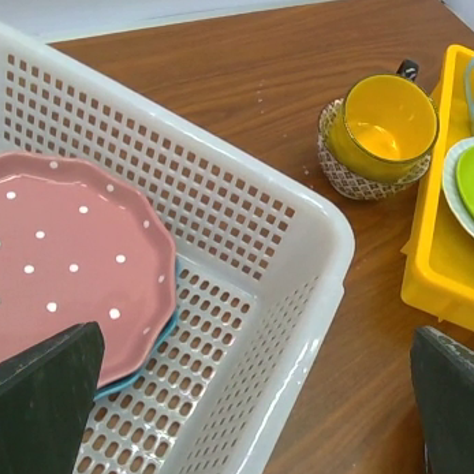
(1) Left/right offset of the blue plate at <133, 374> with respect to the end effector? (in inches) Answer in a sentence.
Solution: Measured sideways from the fingers, the position of the blue plate at <133, 374> is 3.6 in to the left.
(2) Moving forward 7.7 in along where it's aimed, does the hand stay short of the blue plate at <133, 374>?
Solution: nope
